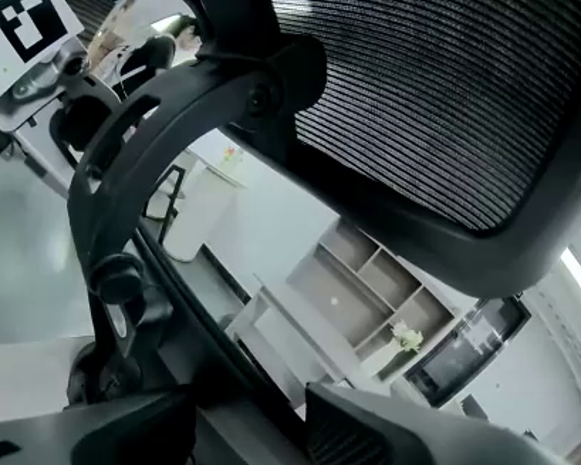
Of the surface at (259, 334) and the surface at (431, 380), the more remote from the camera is the surface at (431, 380).
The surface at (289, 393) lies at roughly 1.1 m from the camera.
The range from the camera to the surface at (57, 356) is 0.4 m.
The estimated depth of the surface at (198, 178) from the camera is 1.5 m.
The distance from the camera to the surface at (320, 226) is 1.5 m.
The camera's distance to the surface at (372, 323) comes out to 1.2 m.
